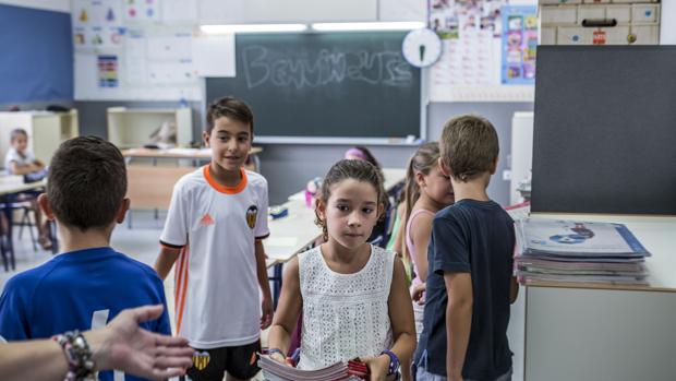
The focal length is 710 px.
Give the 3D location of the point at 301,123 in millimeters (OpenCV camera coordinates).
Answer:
(-382, -696, 7461)

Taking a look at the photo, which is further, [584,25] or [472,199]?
[584,25]

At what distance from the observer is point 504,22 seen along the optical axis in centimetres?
694

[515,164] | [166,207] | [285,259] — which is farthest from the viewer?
[166,207]

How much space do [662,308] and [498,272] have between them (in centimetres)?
41

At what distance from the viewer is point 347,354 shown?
1718 millimetres

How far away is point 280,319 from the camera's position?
5.76 feet

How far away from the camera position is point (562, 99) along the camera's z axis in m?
2.13

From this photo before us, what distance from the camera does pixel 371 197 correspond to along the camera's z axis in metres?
1.78

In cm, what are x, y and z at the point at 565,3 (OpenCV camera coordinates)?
(78, -64, 245)

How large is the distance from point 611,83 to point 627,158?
0.77 ft

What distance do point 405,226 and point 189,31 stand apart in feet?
18.5

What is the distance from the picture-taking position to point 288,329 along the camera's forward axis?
1752mm

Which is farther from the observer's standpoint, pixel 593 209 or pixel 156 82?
pixel 156 82

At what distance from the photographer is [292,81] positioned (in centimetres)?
739

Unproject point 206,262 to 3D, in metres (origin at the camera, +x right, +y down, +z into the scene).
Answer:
(-0.44, 0.24, 2.39)

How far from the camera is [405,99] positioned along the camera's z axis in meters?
7.16

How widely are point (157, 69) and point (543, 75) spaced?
254 inches

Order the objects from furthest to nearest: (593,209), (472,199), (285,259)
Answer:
(285,259)
(593,209)
(472,199)

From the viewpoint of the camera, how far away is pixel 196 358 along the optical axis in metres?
2.38

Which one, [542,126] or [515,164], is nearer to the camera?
[542,126]

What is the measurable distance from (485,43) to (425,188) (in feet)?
16.0

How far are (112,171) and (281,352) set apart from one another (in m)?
0.59
